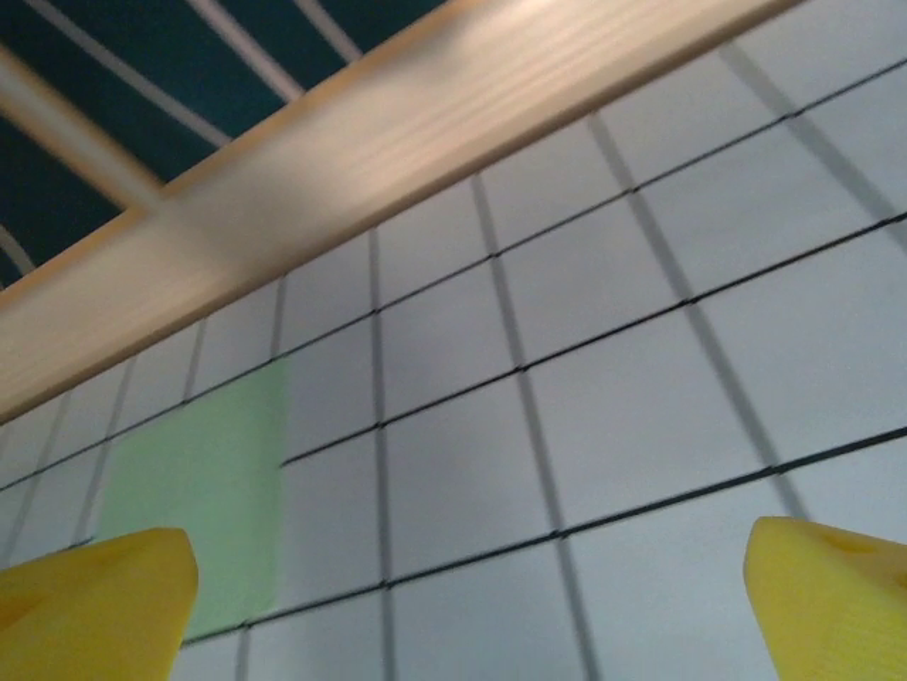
**What's the distance to the green sheet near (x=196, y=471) from the camera position? [cm] No need to be exact.**
43 centimetres.

**Say whether the arm needs to shift left or right to align with the green sheet.**
Left.

